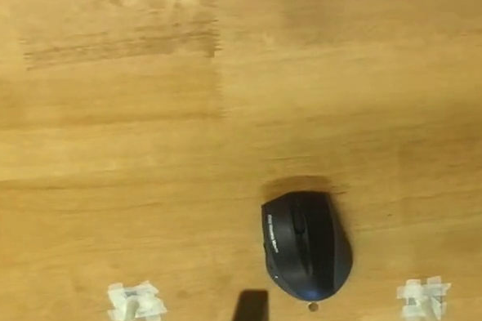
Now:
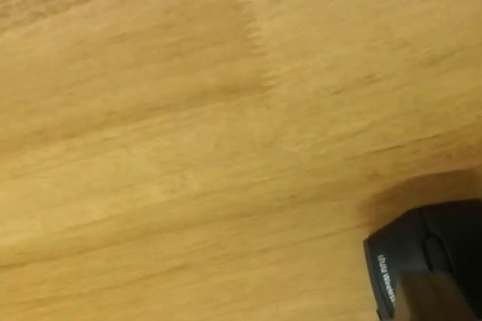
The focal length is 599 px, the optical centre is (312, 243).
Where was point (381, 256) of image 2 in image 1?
[269, 214]
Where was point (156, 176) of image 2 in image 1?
[152, 152]
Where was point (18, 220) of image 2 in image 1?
[65, 163]
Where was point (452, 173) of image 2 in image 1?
[314, 177]
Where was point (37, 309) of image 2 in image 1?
[65, 215]
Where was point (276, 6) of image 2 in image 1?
[234, 77]
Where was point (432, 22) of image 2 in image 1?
[313, 100]
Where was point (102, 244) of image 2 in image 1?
[113, 184]
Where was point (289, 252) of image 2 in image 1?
[220, 205]
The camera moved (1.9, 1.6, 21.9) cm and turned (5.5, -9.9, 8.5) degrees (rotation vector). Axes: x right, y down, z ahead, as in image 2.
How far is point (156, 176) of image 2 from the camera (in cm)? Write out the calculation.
In image 1: (152, 152)
Lens distortion: small
With the camera's turn undone = (152, 152) rotated by (-5.5, 9.9, -8.5) degrees = (253, 228)
Shift in x = 253 - 156 = 97 px
Pixels from centre = 253 - 312 = -59 px
Depth = (focal length × move right - pixels from centre × move ahead) / shift = (599 × 1.9 - (-59) × 21.9) / 97 = (1138.1 - (-1292.1)) / 97 = 2430.2 / 97 = 25.1 cm
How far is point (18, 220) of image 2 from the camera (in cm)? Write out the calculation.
In image 1: (65, 163)
Lens distortion: small
With the camera's turn undone = (65, 163) rotated by (-5.5, 9.9, -8.5) degrees = (176, 251)
Shift in x = 176 - 18 = 158 px
Pixels from centre = 176 - 312 = -136 px
Depth = (focal length × move right - pixels from centre × move ahead) / shift = (599 × 1.9 - (-136) × 21.9) / 158 = (1138.1 - (-2978.4)) / 158 = 4116.5 / 158 = 26.1 cm
